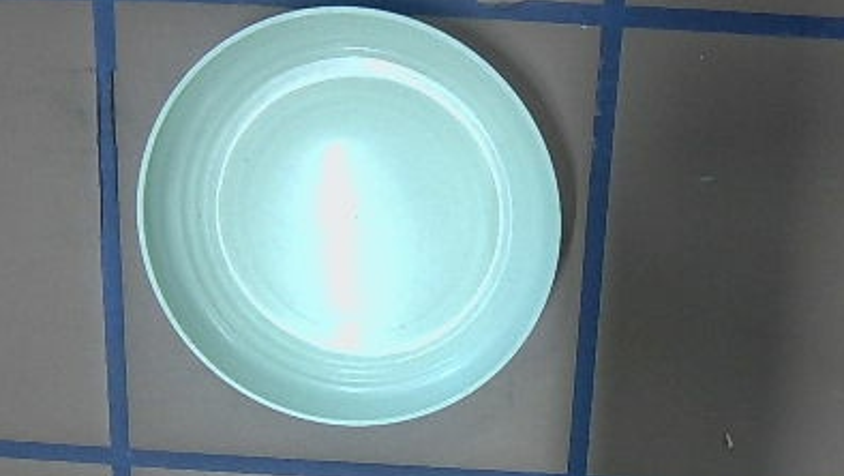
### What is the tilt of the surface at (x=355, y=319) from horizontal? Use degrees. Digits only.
0

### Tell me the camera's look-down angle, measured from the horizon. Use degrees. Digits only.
80

